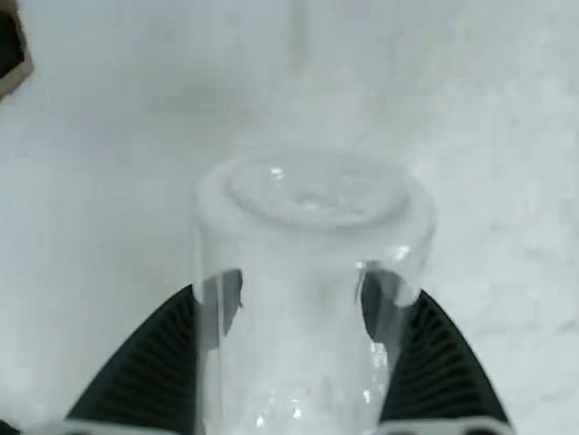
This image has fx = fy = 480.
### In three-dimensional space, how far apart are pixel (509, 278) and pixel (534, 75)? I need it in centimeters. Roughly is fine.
8 cm or so.

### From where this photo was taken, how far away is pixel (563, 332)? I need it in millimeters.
The depth is 191 mm.

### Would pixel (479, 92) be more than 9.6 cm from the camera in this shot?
Yes.

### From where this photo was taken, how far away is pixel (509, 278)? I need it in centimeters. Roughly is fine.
Around 18 cm.

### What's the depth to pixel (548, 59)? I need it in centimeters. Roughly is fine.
That's 16 cm.

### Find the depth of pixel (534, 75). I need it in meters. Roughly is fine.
0.17 m, roughly.

